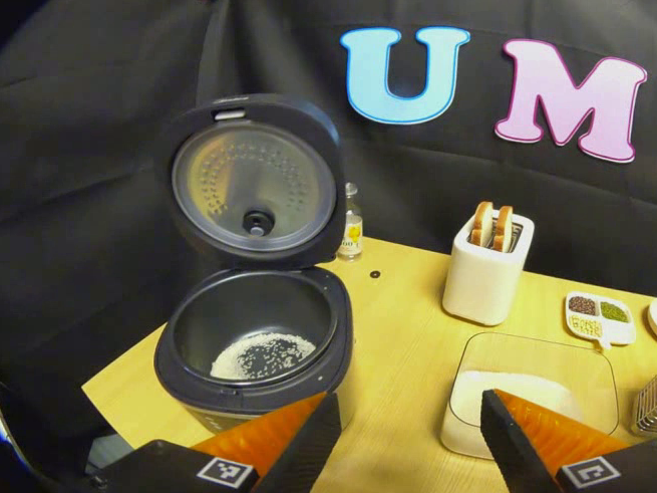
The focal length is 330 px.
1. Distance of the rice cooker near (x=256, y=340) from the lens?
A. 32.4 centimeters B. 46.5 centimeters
B
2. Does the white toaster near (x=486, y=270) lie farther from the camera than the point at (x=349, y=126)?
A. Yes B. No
B
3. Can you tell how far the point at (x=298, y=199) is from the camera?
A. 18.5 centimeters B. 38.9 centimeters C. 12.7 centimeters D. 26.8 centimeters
B
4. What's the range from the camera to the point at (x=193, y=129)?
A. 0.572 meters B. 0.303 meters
B
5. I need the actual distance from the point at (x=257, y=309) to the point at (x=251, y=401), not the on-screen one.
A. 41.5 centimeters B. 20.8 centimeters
B
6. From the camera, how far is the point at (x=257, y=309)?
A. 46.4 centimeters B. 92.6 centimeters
A
